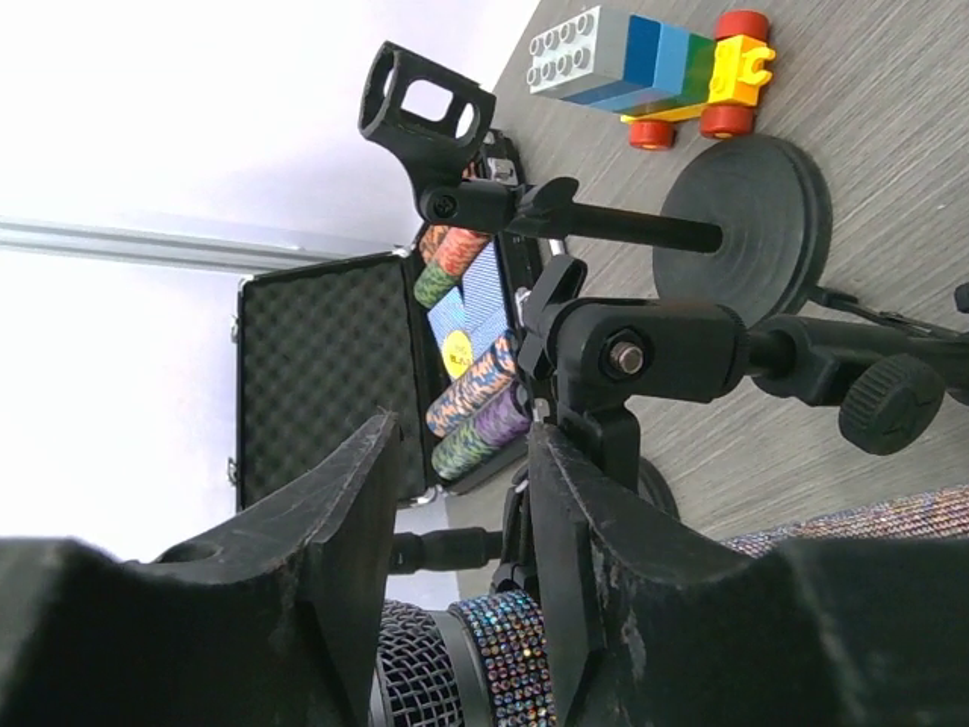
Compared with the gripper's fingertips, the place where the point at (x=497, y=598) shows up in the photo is lower.
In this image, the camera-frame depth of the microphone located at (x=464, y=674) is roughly 149 mm.
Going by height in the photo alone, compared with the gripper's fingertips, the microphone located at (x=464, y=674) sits lower.
